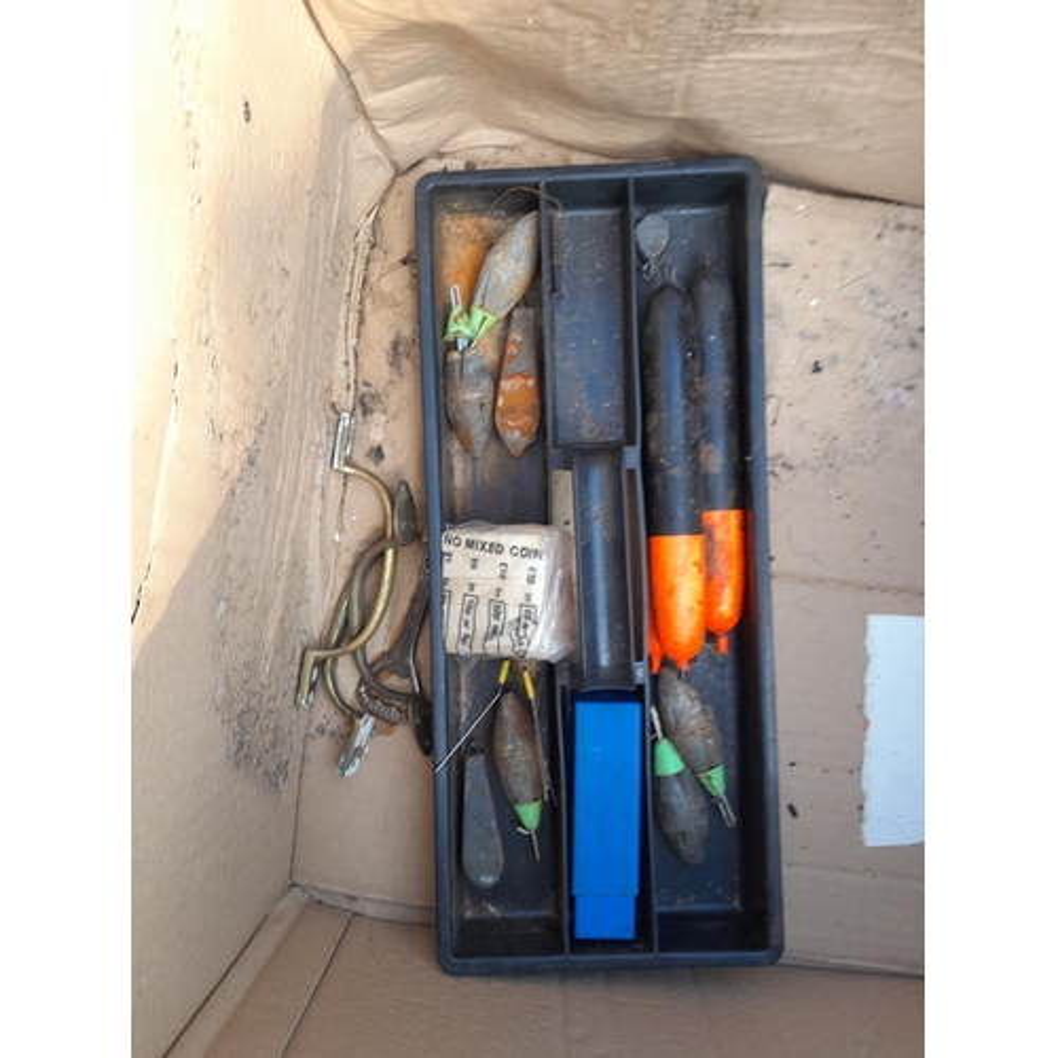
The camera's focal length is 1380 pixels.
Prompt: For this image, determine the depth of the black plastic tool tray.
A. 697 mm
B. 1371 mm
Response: A. 697 mm

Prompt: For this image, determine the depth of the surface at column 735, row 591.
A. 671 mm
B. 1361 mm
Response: A. 671 mm

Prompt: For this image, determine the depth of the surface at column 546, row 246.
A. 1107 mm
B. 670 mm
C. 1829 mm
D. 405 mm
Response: B. 670 mm

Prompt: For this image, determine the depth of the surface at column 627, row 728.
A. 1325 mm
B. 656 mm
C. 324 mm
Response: B. 656 mm

